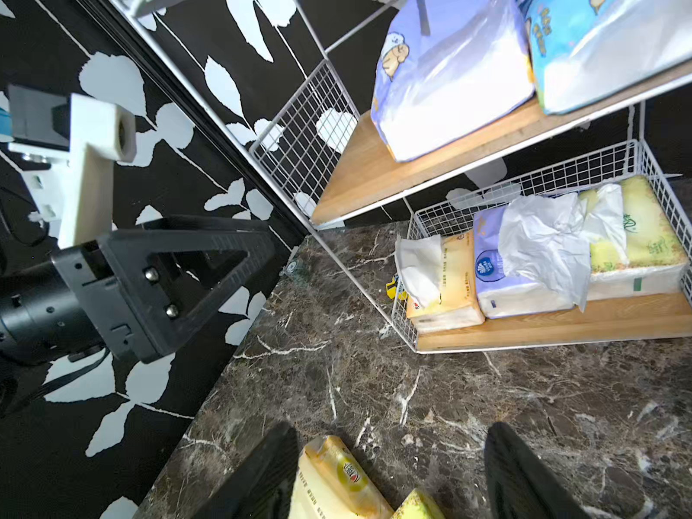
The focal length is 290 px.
Which direction and how far sideways to align the fingertips with the pale yellow tissue pack at pixel column 334, row 491?
1) right by 2.3 in
2) left by 2.3 in
=> 2) left by 2.3 in
Along the gripper's own up/down axis, how far is the pale yellow tissue pack at pixel column 334, row 491 from the gripper's pointing line?
1) down by 9.9 in
2) up by 9.9 in
=> 1) down by 9.9 in
Distance from the jaw tips to the pale yellow tissue pack at pixel column 334, row 491 along the approach axis?
1) 3.2 in
2) 4.6 in
=> 2) 4.6 in
